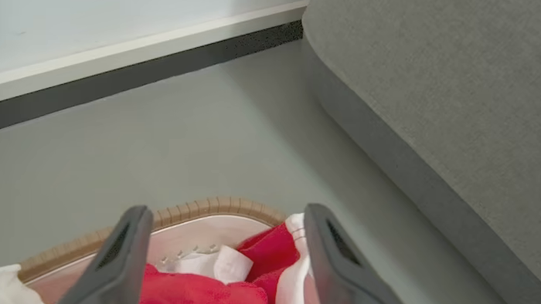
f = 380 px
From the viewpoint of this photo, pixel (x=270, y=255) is 0.257 meters away.
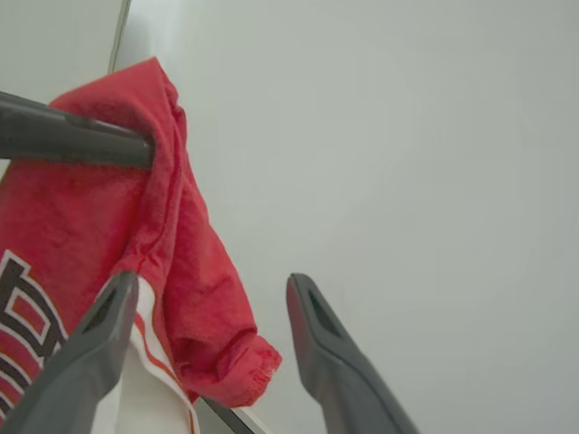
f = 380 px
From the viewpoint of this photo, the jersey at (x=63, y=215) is 0.107 meters away.
